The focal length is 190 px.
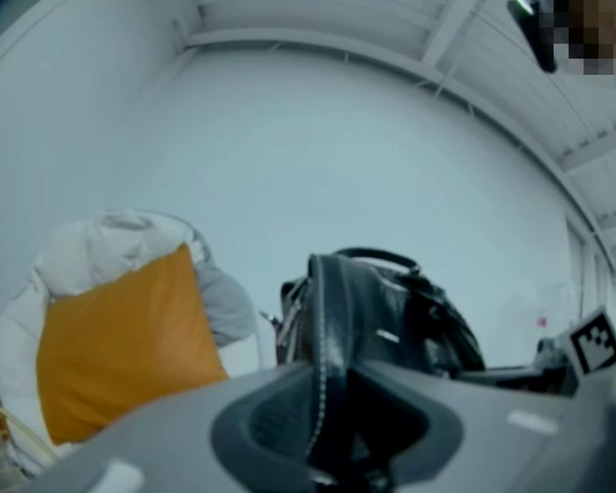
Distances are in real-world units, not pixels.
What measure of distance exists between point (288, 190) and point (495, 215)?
4.473 ft

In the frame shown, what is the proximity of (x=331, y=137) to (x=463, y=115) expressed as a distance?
1.381 meters

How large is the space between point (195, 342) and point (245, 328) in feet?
0.398

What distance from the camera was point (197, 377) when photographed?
0.792 feet

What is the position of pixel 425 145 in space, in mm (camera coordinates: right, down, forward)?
(710, -653, 982)

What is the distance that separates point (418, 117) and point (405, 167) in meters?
0.528

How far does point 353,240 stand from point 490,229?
0.986 metres

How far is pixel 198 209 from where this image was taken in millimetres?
748

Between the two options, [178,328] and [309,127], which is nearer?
[178,328]

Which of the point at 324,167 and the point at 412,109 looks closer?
the point at 324,167

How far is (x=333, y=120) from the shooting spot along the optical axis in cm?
96.2

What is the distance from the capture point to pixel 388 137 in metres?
0.961

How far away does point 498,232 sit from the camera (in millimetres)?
901

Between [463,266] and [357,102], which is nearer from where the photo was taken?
[463,266]

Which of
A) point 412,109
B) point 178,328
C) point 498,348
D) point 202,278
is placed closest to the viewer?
point 178,328

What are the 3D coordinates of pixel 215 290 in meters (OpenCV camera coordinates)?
(-0.212, 0.095, 0.403)

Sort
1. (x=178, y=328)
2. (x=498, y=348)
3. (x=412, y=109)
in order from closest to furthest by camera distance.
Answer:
(x=178, y=328) → (x=498, y=348) → (x=412, y=109)

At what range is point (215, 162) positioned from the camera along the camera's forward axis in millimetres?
819

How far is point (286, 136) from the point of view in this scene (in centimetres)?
90.0

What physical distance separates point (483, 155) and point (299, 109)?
1.409m

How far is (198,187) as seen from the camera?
0.776 m

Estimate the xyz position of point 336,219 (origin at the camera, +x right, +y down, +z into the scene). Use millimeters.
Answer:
(119, -120, 805)

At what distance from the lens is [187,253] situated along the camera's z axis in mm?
425
